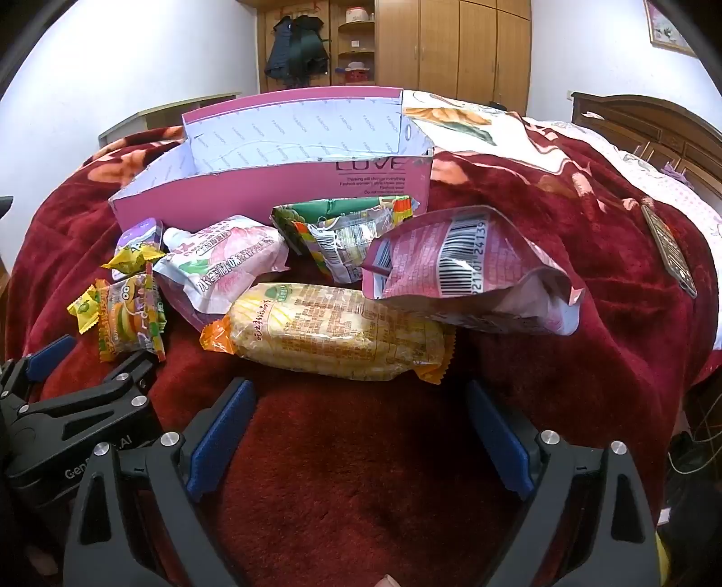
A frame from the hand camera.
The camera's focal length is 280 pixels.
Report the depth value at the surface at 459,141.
approximately 0.444 meters
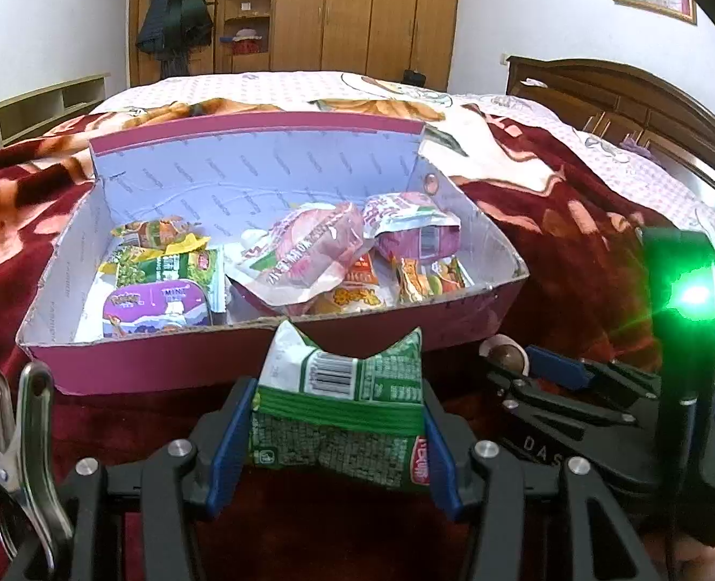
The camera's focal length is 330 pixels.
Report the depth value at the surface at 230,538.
approximately 0.102 meters
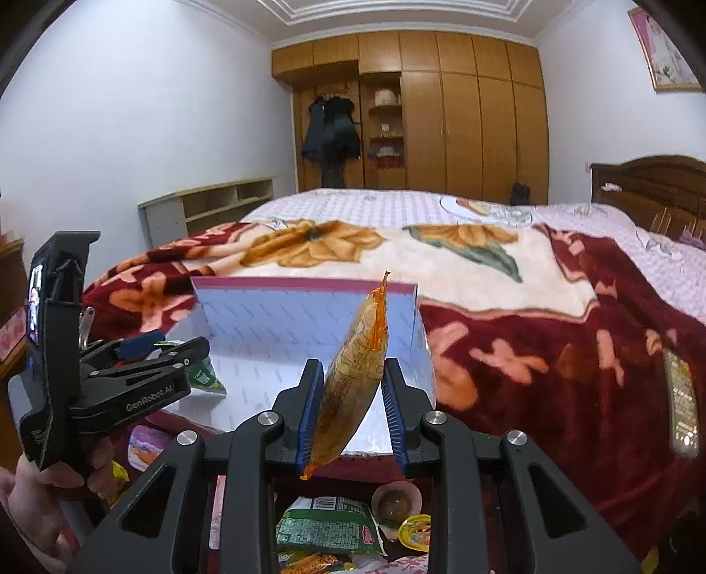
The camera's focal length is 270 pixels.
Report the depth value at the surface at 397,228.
approximately 0.751 meters
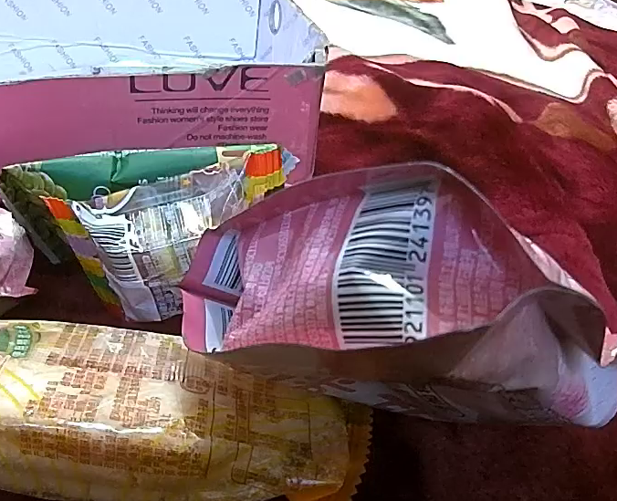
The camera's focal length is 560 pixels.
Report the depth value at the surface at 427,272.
approximately 0.076 meters
